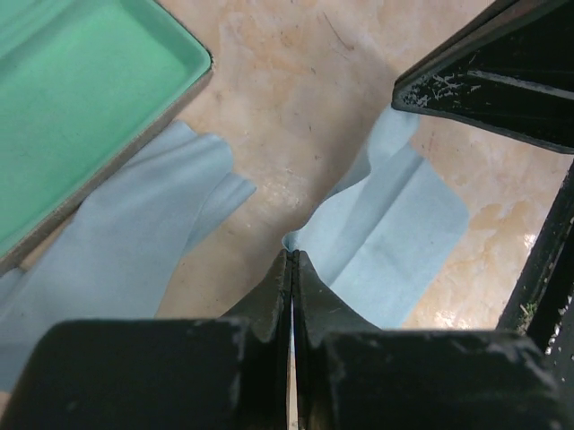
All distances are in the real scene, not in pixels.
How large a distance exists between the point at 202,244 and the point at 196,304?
0.03 metres

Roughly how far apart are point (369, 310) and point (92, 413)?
0.18 meters

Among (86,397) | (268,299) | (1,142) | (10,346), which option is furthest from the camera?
(1,142)

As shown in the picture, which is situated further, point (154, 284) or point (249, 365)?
point (154, 284)

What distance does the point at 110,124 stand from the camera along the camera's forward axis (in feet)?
0.53

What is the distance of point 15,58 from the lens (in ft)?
0.51

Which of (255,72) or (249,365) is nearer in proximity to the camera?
(249,365)

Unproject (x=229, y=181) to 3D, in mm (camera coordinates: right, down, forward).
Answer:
(-30, -16, 168)

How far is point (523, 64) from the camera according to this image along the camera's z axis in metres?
0.13

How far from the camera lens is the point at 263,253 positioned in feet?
0.59

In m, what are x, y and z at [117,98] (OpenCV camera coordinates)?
(-0.082, -0.055, 0.164)

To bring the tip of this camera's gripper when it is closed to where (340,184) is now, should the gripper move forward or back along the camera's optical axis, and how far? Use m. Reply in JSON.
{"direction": "forward", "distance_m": 0.031}

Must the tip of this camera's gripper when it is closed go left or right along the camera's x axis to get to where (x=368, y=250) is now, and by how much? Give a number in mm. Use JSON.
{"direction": "right", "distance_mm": 42}

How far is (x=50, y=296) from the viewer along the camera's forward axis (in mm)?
138

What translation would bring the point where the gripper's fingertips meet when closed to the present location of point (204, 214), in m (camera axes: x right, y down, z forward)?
(-0.040, -0.020, 0.010)

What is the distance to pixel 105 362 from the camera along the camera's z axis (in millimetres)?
32

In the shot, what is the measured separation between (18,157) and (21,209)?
0.075 ft

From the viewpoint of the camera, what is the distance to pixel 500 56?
13.1cm

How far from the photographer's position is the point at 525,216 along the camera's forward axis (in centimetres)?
23.6

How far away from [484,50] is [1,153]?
202mm

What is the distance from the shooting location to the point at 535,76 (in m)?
0.13

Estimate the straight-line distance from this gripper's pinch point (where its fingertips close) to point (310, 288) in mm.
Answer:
47

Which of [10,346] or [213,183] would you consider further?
[213,183]

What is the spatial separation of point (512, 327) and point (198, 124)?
0.25 meters

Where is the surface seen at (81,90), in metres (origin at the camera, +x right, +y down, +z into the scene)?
(-0.097, -0.058, 0.160)

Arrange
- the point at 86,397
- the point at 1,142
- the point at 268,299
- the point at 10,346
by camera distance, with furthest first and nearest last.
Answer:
1. the point at 1,142
2. the point at 10,346
3. the point at 268,299
4. the point at 86,397

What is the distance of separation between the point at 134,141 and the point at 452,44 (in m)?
0.14
